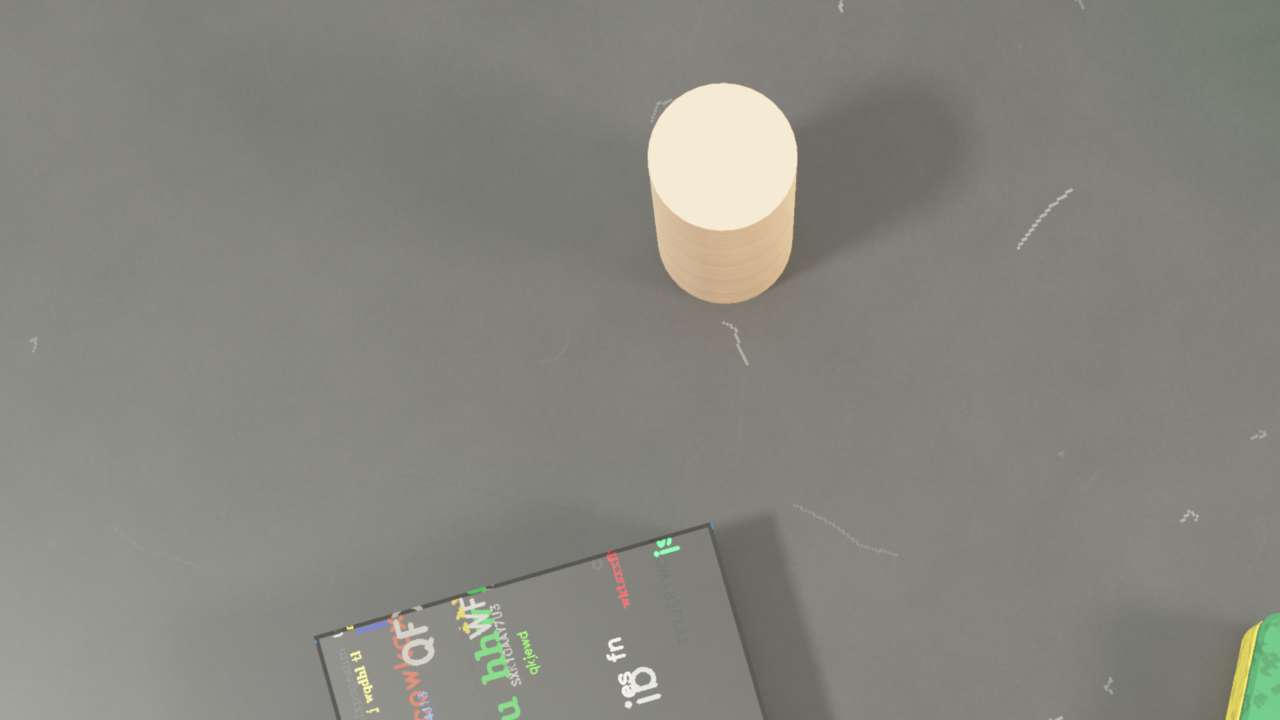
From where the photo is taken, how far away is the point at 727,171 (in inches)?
28.67

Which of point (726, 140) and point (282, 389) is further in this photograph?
point (282, 389)

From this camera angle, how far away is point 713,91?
73.0 cm

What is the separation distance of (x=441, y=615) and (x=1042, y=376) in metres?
0.116

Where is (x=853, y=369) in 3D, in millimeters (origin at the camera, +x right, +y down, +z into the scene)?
(37, 2, 804)

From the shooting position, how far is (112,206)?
31.94 inches

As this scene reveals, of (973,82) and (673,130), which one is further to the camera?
(973,82)

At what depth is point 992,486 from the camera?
80.1cm

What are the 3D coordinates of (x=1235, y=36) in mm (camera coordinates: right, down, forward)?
(105, -57, 811)

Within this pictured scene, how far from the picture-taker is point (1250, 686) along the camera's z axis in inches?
30.12

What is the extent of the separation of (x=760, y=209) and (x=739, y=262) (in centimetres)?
3.5

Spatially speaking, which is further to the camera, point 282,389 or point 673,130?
point 282,389

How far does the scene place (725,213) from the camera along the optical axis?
0.727m

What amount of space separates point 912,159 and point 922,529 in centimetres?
6.6

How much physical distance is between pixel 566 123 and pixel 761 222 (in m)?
0.090

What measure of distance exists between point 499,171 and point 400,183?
0.058 feet

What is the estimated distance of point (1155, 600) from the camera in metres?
0.798

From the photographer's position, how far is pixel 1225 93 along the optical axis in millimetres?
809

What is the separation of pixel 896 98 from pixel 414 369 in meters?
0.098

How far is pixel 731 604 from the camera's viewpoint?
30.34 inches

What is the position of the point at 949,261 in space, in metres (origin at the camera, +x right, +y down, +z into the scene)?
(0.054, -0.017, 0.806)
